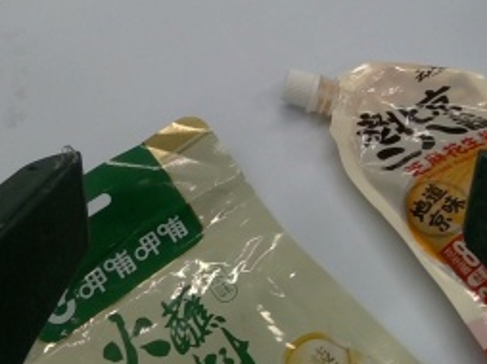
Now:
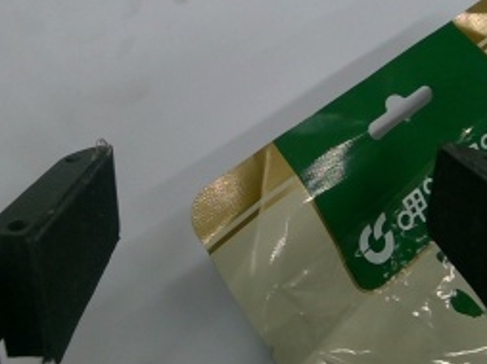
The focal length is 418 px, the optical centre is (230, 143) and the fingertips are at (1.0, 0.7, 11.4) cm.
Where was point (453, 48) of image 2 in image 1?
[137, 164]
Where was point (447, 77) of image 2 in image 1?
[128, 184]
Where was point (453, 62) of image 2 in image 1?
[134, 172]
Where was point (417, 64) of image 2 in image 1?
[108, 174]
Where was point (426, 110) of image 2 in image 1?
[104, 211]
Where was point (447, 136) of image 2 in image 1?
[126, 228]
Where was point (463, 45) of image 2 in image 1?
[144, 161]
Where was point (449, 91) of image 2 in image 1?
[127, 195]
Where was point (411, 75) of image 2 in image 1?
[101, 183]
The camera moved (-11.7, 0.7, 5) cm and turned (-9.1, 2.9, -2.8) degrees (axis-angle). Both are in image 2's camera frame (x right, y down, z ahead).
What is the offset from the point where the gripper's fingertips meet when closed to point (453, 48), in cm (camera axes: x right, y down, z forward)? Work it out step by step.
Match in image 1: (137, 164)
Lens distortion: small
With the camera's turn undone = (137, 164) rotated by (9.1, -2.9, 2.8) degrees = (115, 92)
Parallax in x = 115 - 453 = -338 px
Pixels from centre = 115 - 230 = -115 px
Depth = (focal length · move right - pixels from centre · move ahead) / parallax = (418 · (-11.7) - (-115) · 5) / (-338) = (-4890.6 - (-575)) / (-338) = -4315.6 / (-338) = 12.8 cm
Right of the camera = (x - centre x) · depth / focal length = (453 - 230) · 12.8 / 418 = 6.8 cm
Down from the camera = (y - centre y) · depth / focal length = (48 - 143) · 12.8 / 418 = -2.9 cm
From the fingertips = (right, down, depth) - fingertips = (6.8, -2.9, 12.8) - (1.0, 0.7, 11.4) = (5.8, -3.6, 1.4) cm
Between the fingers? no
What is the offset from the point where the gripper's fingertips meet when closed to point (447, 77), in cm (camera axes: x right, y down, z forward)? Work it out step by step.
Match in image 1: (128, 184)
Lens distortion: small
With the camera's turn undone = (128, 184) rotated by (9.1, -2.9, 2.8) degrees = (105, 112)
Parallax in x = 105 - 447 = -342 px
Pixels from centre = 105 - 230 = -125 px
Depth = (focal length · move right - pixels from centre · move ahead) / parallax = (418 · (-11.7) - (-125) · 5) / (-342) = (-4890.6 - (-625)) / (-342) = -4265.6 / (-342) = 12.5 cm
Right of the camera = (x - centre x) · depth / focal length = (447 - 230) · 12.5 / 418 = 6.5 cm
Down from the camera = (y - centre y) · depth / focal length = (77 - 143) · 12.5 / 418 = -2.0 cm
From the fingertips = (right, down, depth) - fingertips = (6.5, -2.0, 12.5) - (1.0, 0.7, 11.4) = (5.5, -2.7, 1.1) cm
Between the fingers? no
